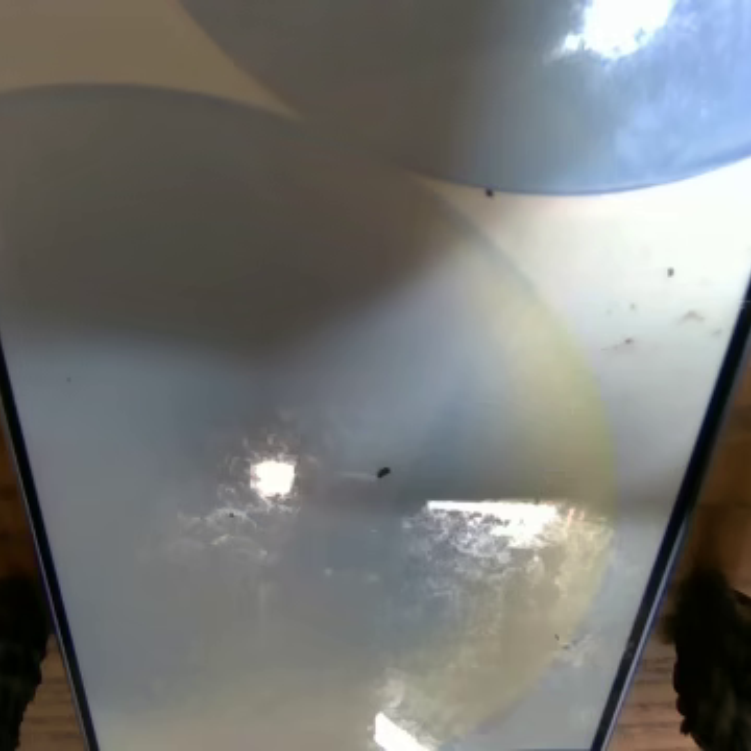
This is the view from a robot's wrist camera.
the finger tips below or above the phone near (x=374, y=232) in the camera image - Below.
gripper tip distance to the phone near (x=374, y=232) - 5.8 cm.
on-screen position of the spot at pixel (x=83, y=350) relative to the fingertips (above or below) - Above.
